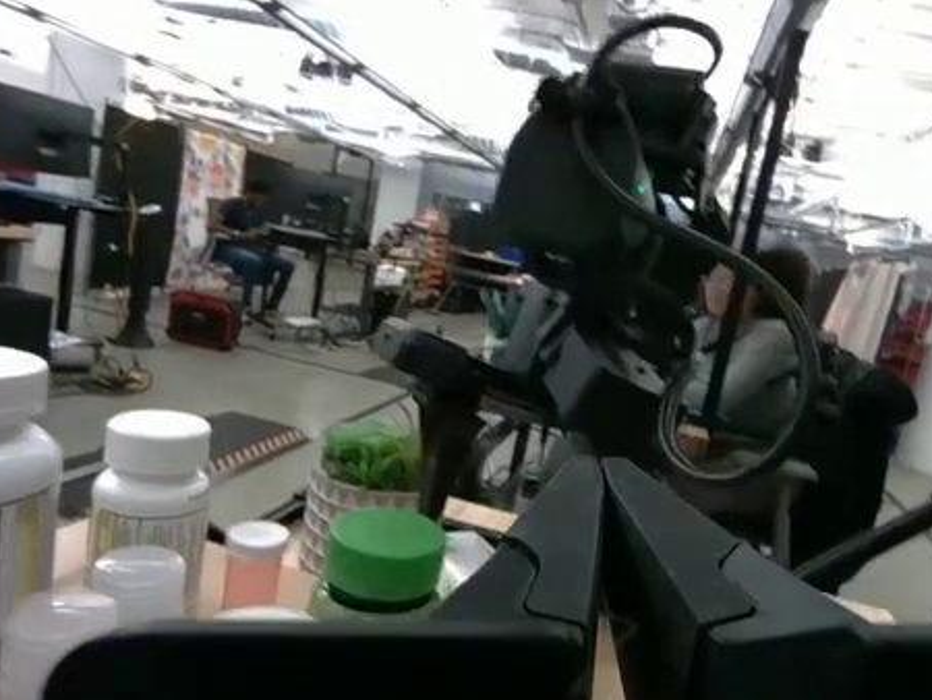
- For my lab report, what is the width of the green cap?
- 4.0 centimeters
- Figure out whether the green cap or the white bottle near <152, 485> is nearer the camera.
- the green cap
